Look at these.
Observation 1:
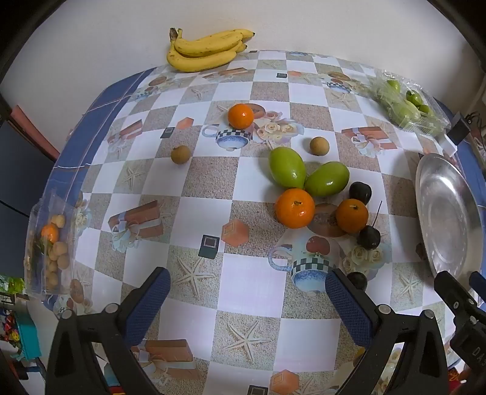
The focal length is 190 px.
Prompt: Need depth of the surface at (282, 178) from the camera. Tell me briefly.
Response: The surface at (282, 178) sits about 18.8 centimetres away.

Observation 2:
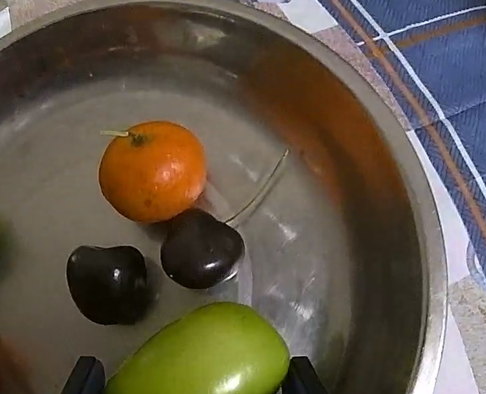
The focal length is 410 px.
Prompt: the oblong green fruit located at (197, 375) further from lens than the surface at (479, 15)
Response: No

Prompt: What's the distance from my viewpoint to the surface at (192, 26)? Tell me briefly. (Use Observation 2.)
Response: 15.3 centimetres.

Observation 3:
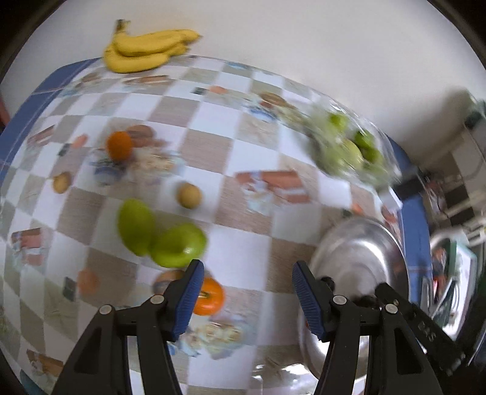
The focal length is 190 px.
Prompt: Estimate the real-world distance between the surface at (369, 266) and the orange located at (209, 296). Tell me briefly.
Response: They're about 23.4 centimetres apart.

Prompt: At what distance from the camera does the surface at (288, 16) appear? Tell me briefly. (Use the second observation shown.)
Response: That's 18.1 centimetres.

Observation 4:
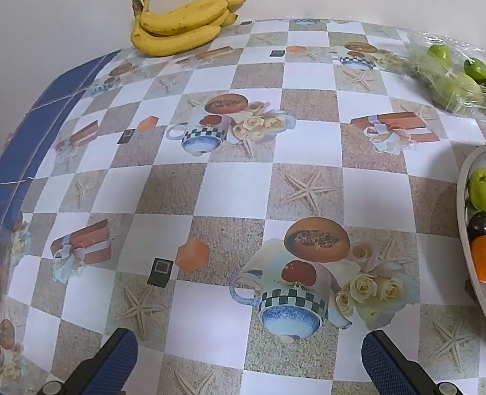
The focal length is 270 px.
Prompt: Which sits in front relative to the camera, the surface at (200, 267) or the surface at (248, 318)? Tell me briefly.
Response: Looks like the surface at (248, 318).

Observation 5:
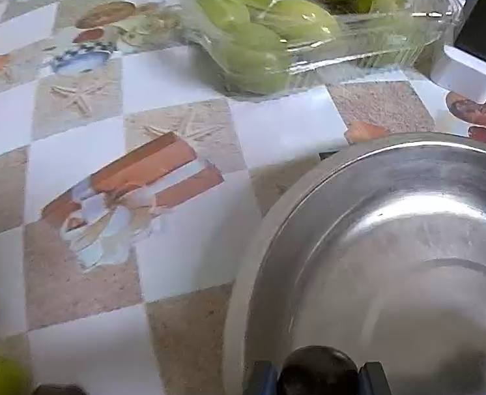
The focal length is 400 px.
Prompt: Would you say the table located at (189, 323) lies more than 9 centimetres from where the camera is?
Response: Yes

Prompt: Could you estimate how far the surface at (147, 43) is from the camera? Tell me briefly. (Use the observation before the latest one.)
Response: Roughly 42.4 centimetres.

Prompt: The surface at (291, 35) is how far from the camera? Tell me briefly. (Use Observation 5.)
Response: Approximately 23.2 centimetres.

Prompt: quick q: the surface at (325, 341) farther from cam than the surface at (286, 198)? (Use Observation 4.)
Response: No

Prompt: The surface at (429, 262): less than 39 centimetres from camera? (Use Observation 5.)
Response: Yes

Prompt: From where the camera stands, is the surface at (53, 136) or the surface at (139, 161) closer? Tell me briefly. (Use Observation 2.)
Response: The surface at (139, 161) is in front.

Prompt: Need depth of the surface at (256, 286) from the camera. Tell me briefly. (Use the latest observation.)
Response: Its depth is about 15.4 centimetres.

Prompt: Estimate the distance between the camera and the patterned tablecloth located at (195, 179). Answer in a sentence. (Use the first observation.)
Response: The camera is 22.8 centimetres from the patterned tablecloth located at (195, 179).

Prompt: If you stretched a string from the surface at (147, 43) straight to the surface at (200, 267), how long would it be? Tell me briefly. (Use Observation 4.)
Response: Estimated: 43.0 centimetres.

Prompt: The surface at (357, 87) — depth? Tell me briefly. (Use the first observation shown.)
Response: 26.9 centimetres or so.

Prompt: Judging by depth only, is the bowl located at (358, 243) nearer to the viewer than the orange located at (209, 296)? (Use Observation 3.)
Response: No

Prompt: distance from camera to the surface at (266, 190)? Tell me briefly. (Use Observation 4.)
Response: Looks like 24.4 centimetres.

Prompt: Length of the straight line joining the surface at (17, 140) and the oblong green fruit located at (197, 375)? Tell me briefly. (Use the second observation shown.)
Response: Around 13.8 centimetres.

